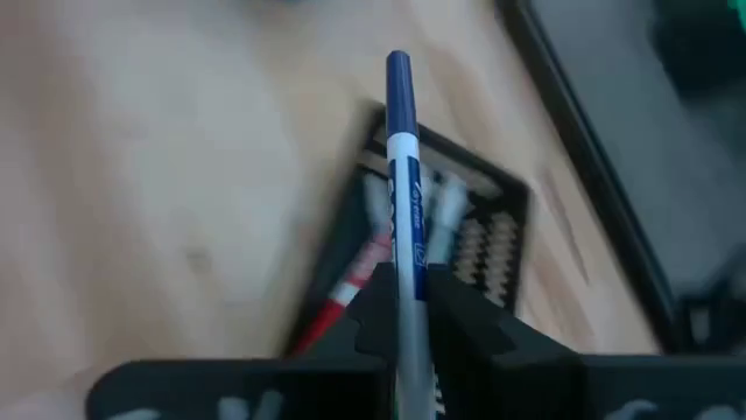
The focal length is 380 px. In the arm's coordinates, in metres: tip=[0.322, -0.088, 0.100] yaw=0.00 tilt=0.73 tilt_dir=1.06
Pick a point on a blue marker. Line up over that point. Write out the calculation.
Blue marker: pixel (415, 390)
Where the gripper would land: (319, 292)
Error right in the image ≈ -0.008 m, ignoring height (the point only appears right of the landing spot because of the viewpoint)
Error up in the image ≈ -0.027 m
Image right, in the arm's axes = (cos(yaw), sin(yaw)) = (cos(0.00), sin(0.00)) = (1.000, 0.000)
Image up, in the arm's axes = (-sin(yaw), cos(yaw)) = (0.000, 1.000)
Move = error right × image right + error up × image up = -0.008 × (1.000, 0.000) + (-0.027) × (0.000, 1.000) = (-0.008, -0.027) m
Goal = tip + move = (0.322, -0.088) + (-0.008, -0.027) = (0.314, -0.115) m
Distance to move = √((-0.008)² + (-0.027)²) = 0.028 m
Lined up before the move (within 0.02 m)? 0.028 ≥ 0.02, so no
